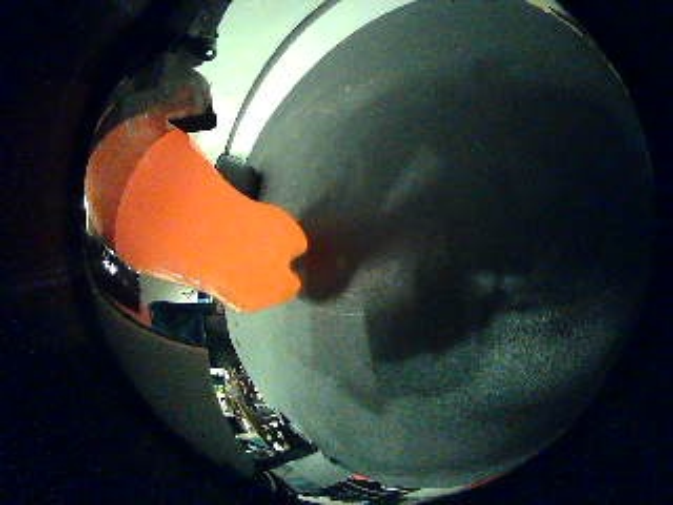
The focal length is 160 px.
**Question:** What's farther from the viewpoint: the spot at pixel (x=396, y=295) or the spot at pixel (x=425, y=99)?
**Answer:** spot at pixel (x=425, y=99)

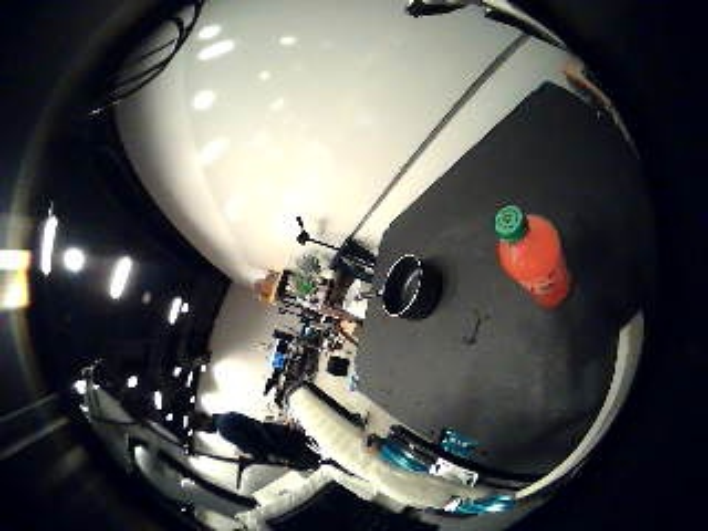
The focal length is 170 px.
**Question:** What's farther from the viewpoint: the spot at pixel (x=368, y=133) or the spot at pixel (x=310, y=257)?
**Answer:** spot at pixel (x=310, y=257)

